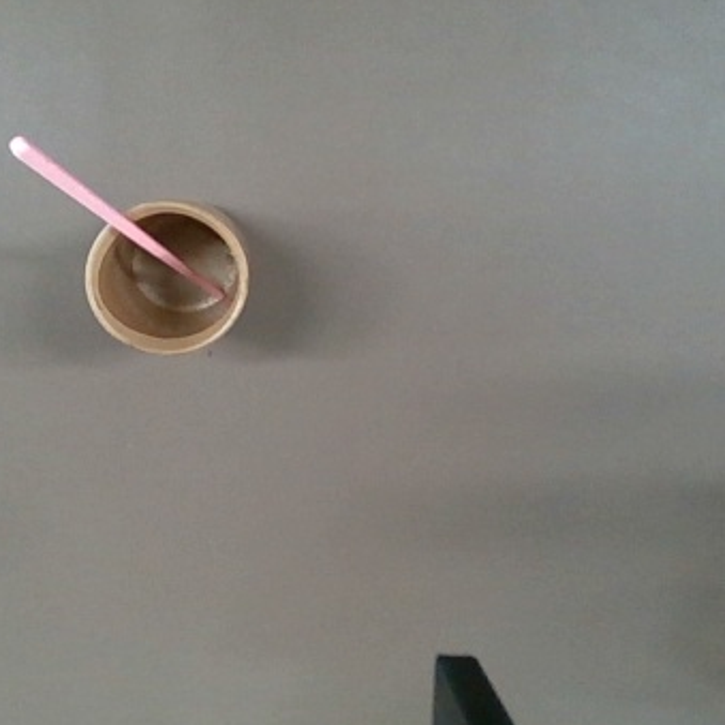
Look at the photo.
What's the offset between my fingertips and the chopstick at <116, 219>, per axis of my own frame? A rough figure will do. 53 mm left; 105 mm up; 250 mm forward
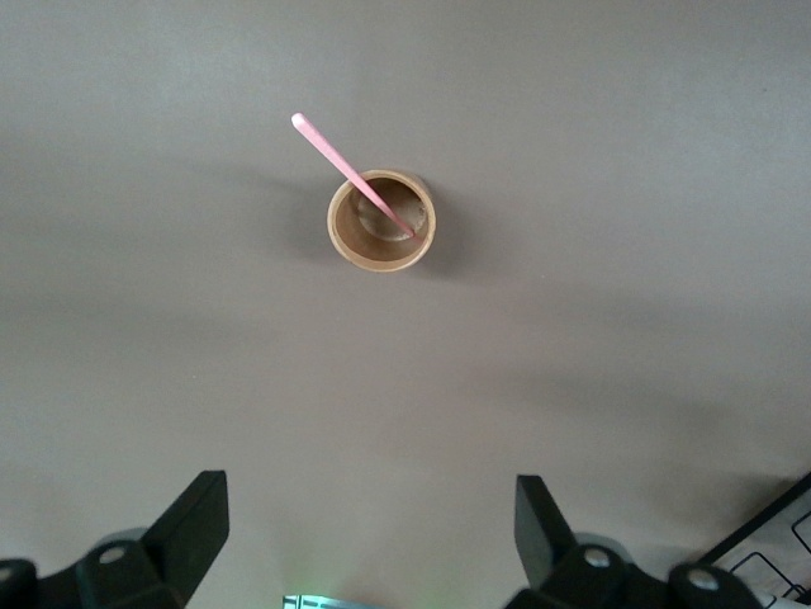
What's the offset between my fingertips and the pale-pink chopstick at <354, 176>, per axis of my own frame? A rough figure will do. 26 mm left; 130 mm up; 204 mm forward
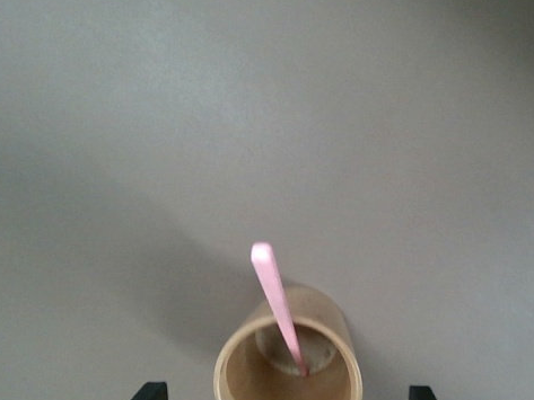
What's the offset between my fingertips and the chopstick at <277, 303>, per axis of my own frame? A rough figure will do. 8 mm left; 28 mm up; 32 mm forward
